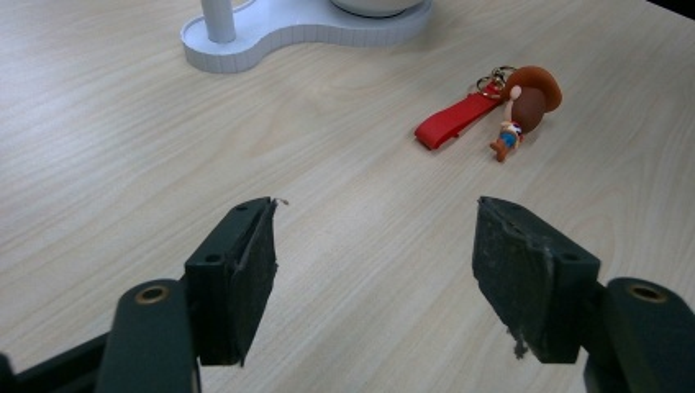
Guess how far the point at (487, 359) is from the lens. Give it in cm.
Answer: Close to 16.3 centimetres.
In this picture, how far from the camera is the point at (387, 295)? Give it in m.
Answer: Depth: 0.175 metres.
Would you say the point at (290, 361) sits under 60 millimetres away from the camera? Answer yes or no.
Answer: no
